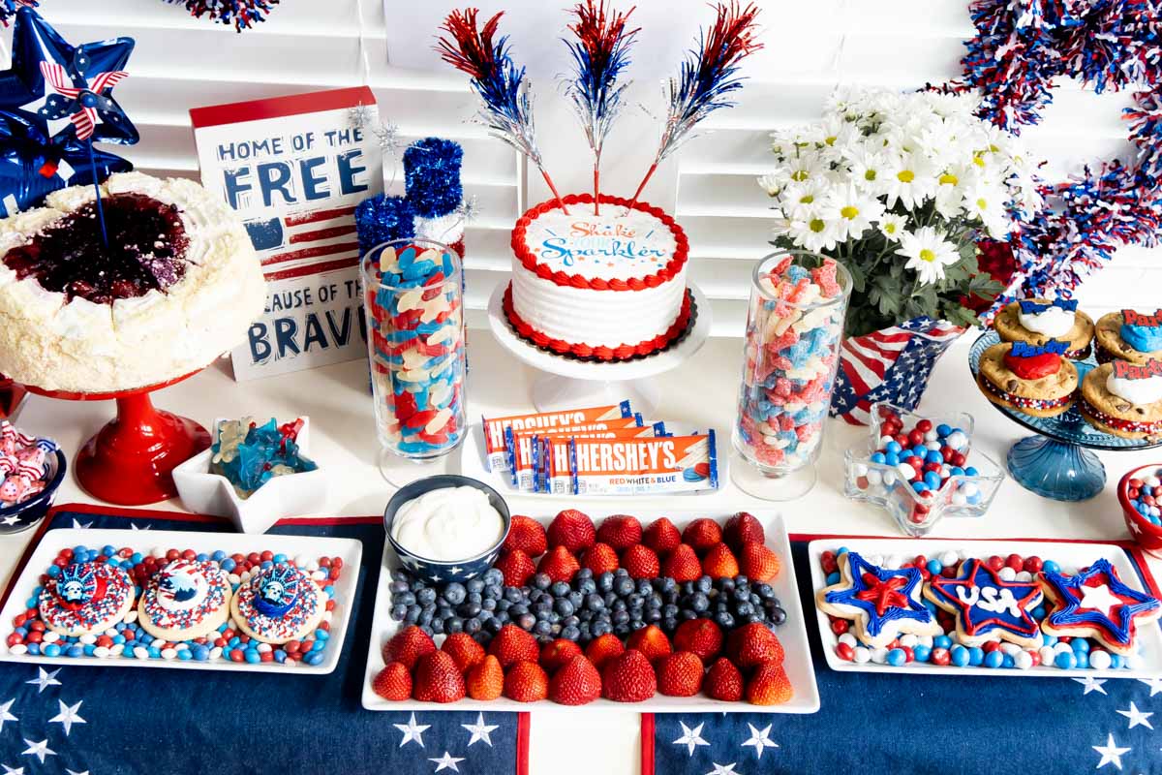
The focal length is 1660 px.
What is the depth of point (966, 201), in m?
1.691
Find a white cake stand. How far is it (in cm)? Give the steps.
Position in the image: (597, 376)
Edge pixels: (498, 341), (695, 353)
Size in the image = sqrt((695 - 498)^2 + (353 - 341)^2) = 197 px
Physical size ≈ 22.0 cm
Distance from the camera = focal length * physical size / size in the image = 1660 * 22.0 / 197 = 185.4 cm
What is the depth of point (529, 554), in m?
1.710
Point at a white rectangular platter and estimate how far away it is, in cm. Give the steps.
Position in the image: (649, 706)
Edge pixels: (370, 654), (806, 634)
Size in the image = sqrt((806 - 370)^2 + (654 - 634)^2) = 436 px
Physical size ≈ 42.6 cm
Distance from the camera = focal length * physical size / size in the image = 1660 * 42.6 / 436 = 162.2 cm
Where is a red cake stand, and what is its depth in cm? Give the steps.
Position in the image: (134, 448)
Edge pixels: (77, 452), (208, 441)
Size in the image = sqrt((208 - 77)^2 + (452 - 441)^2) = 131 px
Physical size ≈ 13.9 cm
Distance from the camera = focal length * physical size / size in the image = 1660 * 13.9 / 131 = 176.1 cm
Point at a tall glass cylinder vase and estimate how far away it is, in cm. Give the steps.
Position in the image: (786, 372)
Edge pixels: (768, 497), (806, 254)
Size in the image = sqrt((806 - 768)^2 + (497 - 254)^2) = 246 px
Physical size ≈ 25.8 cm
Distance from the camera = focal length * physical size / size in the image = 1660 * 25.8 / 246 = 174.1 cm
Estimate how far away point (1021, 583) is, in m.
1.673
